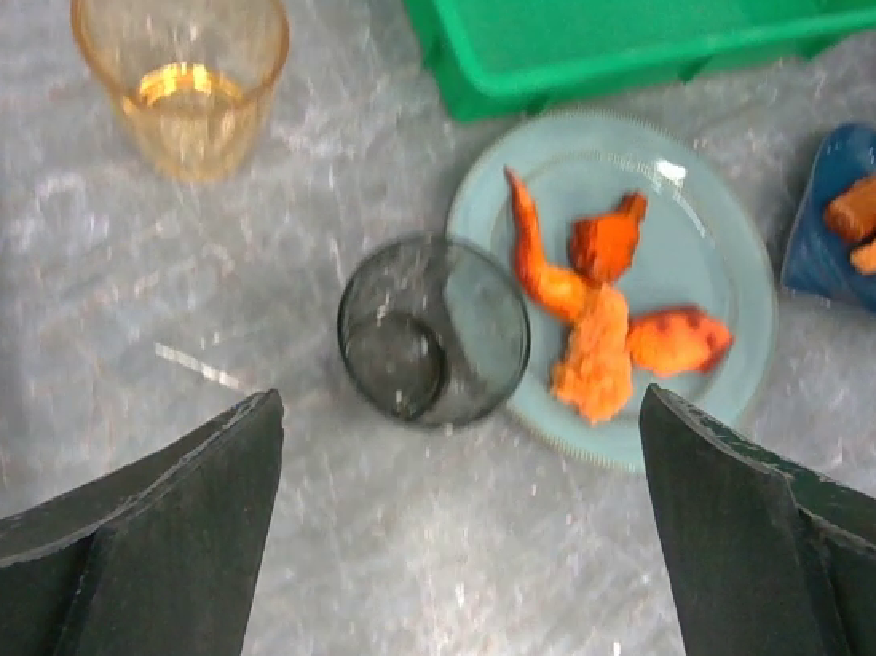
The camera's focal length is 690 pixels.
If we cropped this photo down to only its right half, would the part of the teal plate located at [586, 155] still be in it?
yes

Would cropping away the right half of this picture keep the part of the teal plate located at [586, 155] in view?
no

